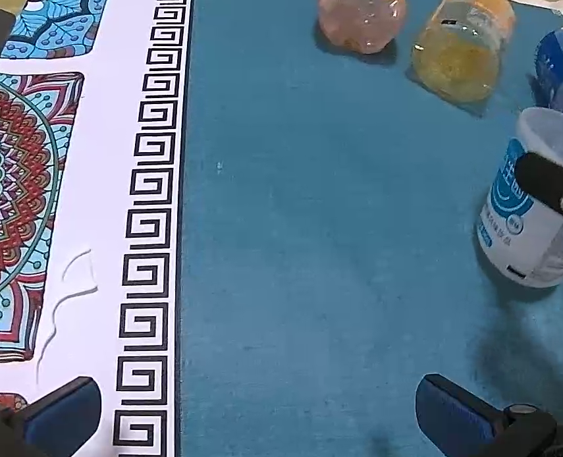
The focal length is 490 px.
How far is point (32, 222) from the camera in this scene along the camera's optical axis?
0.225 m

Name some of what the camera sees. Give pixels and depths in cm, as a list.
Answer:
- teal-clothed bench (300, 220): 24.9 cm

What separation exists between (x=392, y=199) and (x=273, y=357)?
110mm

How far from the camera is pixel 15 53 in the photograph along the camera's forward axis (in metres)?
0.281

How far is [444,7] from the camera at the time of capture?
29.0 cm

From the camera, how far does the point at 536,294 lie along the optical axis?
24.8 cm

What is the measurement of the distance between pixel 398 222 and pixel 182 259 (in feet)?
0.373

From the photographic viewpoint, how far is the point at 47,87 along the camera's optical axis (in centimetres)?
27.2

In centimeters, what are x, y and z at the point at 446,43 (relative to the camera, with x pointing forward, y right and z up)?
(27.9, 10.3, 11.7)

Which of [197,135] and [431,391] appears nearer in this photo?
[431,391]

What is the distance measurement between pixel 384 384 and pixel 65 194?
18.2cm

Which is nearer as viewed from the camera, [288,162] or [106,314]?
[106,314]

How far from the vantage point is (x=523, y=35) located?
0.383 meters

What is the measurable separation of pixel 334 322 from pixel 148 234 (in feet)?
0.321

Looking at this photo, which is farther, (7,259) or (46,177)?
(46,177)

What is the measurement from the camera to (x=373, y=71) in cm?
31.6

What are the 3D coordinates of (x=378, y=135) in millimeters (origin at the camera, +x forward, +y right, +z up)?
(286, 58, 56)

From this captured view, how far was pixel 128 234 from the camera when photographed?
230 mm
